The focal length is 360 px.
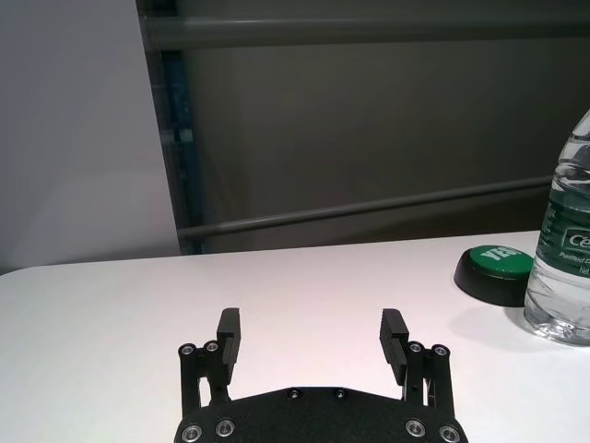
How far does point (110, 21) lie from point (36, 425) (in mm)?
392

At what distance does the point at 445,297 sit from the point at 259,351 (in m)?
0.20

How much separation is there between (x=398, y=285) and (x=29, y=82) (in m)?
0.47

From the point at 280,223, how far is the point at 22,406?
1.695ft

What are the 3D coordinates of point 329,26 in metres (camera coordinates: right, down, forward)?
(0.064, -0.330, 0.609)

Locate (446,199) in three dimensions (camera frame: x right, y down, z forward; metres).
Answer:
(0.347, -0.047, 0.808)

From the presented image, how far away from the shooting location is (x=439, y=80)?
88.9 cm

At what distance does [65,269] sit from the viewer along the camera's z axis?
469 millimetres

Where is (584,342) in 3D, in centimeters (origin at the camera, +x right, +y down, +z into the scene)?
(24.5, 10.2, 30.0)

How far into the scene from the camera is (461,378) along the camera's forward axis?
275 mm

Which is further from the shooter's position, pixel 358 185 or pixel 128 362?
pixel 358 185

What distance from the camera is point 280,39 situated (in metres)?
0.59

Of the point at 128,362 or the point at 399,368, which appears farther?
the point at 128,362

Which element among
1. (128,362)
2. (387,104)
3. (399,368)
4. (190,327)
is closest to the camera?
(399,368)

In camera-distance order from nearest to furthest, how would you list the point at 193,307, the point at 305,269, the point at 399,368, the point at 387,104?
the point at 399,368
the point at 193,307
the point at 305,269
the point at 387,104

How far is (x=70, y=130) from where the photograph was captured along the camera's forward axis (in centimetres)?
42.7

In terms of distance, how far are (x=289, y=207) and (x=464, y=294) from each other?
1.913ft

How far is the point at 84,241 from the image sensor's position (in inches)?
18.92

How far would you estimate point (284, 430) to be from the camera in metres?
0.09

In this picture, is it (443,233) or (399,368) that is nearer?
(399,368)

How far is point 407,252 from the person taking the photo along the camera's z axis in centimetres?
47.8

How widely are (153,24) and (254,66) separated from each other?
293 mm

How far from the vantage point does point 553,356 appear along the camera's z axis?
0.29 meters
